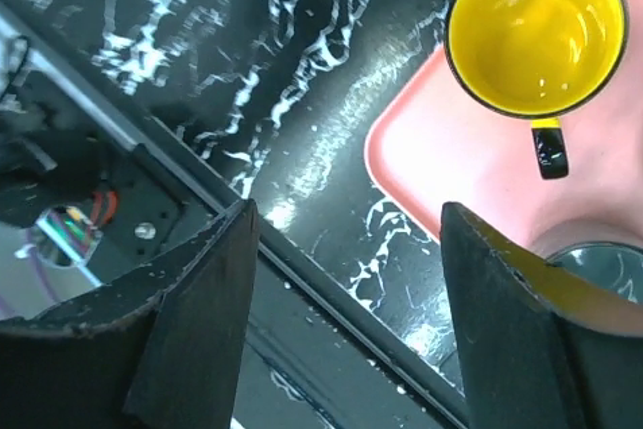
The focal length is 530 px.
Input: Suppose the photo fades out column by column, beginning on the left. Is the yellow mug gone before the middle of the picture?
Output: no
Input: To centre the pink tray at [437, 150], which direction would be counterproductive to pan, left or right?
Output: left
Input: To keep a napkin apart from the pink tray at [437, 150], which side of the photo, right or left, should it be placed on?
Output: left
